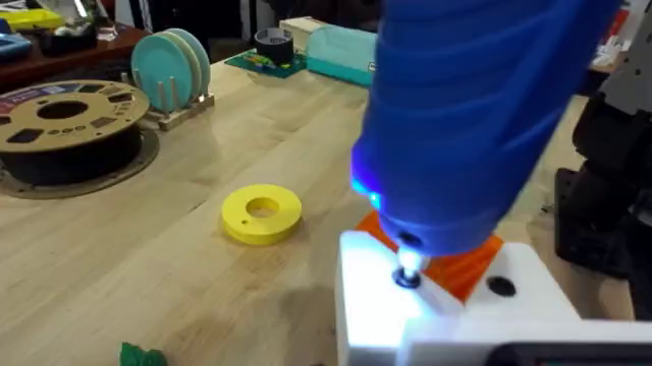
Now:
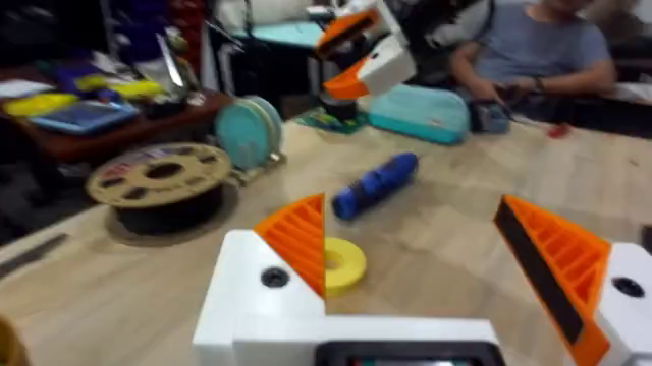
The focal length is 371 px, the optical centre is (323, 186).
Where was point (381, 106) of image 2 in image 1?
[319, 49]
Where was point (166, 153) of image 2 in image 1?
[65, 89]
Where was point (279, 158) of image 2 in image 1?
[206, 99]
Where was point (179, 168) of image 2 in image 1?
[82, 107]
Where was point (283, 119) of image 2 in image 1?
[211, 60]
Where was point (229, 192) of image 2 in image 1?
[147, 137]
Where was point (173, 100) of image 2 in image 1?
[76, 32]
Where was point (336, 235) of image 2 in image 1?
[273, 182]
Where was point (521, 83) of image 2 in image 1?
hidden
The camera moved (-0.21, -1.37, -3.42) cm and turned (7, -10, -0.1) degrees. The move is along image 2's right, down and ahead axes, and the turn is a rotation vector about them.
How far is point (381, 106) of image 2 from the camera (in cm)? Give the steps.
In image 1: (319, 49)
Lens distortion: small
With the camera's turn undone = (319, 49) rotated by (-7, 10, 0.1) degrees = (384, 97)
Disparity in y = 97 - 106 = -9 px, too small to triangulate
Estimated depth ≈ 85.8 cm
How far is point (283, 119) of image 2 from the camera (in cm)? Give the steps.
In image 1: (211, 60)
Lens distortion: small
With the camera's turn undone = (211, 60) rotated by (-7, 10, 0.1) degrees = (281, 112)
Disparity in y = 112 - 119 = -7 px, too small to triangulate
Estimated depth ≈ 256.3 cm
